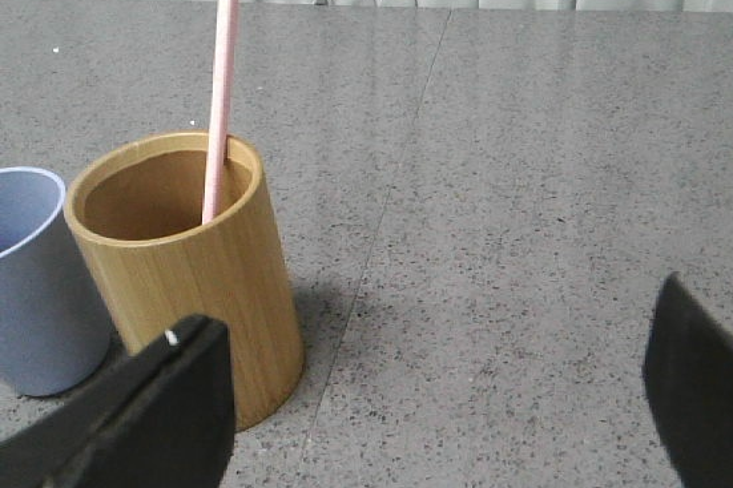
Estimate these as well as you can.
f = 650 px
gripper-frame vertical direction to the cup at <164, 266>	Down.
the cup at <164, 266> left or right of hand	Left.
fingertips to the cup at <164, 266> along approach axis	131 millimeters.
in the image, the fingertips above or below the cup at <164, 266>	Below.
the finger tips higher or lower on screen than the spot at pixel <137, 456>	Higher.
